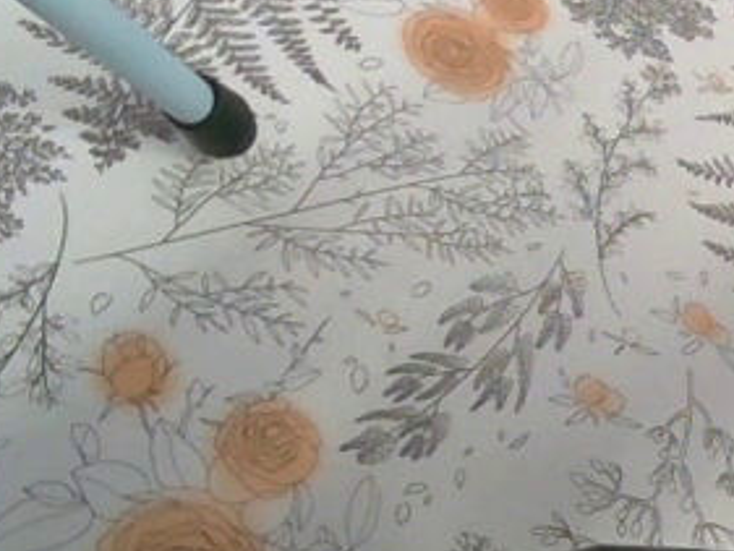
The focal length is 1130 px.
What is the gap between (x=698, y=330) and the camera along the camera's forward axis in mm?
384

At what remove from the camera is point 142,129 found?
0.362m

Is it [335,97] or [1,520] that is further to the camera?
[335,97]

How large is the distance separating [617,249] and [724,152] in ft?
0.263

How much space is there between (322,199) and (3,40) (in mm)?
98

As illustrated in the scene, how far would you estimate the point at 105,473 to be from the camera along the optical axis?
0.301 m

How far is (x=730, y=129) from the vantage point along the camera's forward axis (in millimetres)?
447

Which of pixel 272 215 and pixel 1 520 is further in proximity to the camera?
pixel 272 215

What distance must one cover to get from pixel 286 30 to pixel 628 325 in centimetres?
15.0

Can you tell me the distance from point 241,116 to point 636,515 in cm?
16.6

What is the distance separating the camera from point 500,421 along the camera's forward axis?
340mm

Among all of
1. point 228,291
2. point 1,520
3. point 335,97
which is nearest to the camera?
point 1,520

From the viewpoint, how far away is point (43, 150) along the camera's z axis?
0.348 metres

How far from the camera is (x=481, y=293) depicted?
36.5cm

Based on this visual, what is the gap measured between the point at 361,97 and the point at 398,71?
0.021 meters

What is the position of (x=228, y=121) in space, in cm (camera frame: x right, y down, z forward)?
(-3.7, -4.4, 35.1)

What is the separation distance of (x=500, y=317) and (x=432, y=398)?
1.57 inches

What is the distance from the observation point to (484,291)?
0.366m

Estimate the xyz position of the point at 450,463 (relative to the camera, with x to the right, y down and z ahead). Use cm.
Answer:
(2.4, 5.4, 32.8)

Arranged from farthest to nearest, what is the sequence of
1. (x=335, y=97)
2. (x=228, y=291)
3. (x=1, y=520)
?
(x=335, y=97) → (x=228, y=291) → (x=1, y=520)

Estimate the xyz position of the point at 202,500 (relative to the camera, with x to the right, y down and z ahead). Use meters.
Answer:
(-0.040, 0.058, 0.304)

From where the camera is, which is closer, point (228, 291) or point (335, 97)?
point (228, 291)

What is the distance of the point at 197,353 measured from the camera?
1.069ft
